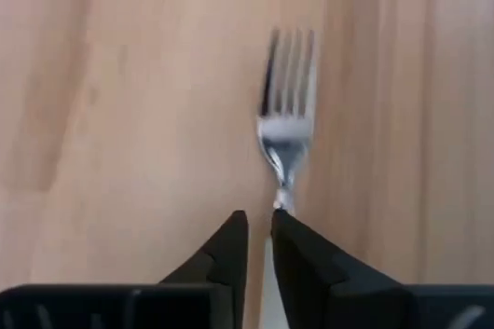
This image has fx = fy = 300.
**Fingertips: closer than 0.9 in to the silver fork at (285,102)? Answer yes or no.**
no

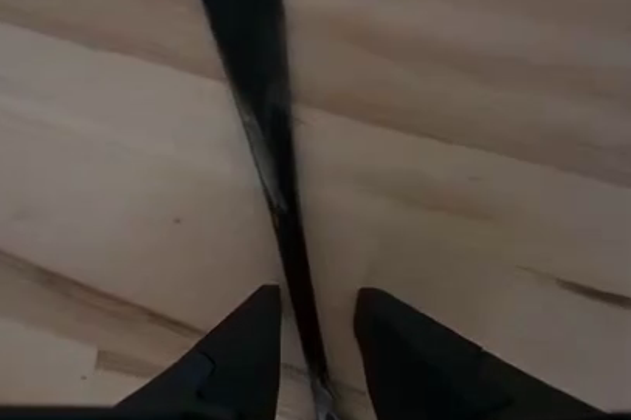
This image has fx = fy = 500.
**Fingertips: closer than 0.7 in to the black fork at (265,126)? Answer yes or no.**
no

